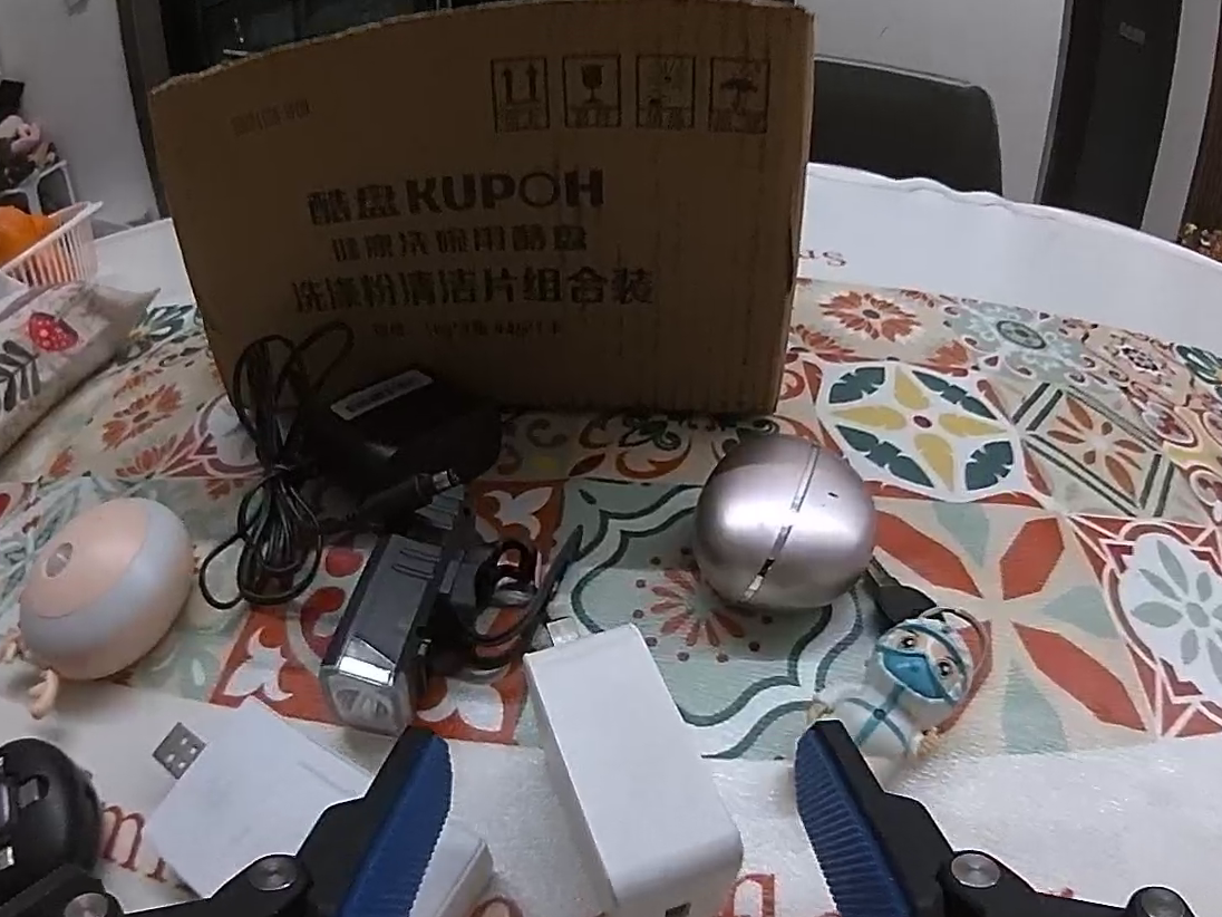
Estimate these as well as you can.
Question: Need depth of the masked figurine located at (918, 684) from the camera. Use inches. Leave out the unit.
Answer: 5.6

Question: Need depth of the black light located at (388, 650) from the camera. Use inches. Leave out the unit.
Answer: 6.0

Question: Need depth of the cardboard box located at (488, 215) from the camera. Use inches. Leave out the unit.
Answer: 7.6

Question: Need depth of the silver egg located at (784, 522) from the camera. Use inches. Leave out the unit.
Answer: 6.9

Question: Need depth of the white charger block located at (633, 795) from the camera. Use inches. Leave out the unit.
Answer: 4.2

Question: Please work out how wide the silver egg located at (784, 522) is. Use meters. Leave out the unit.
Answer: 0.050

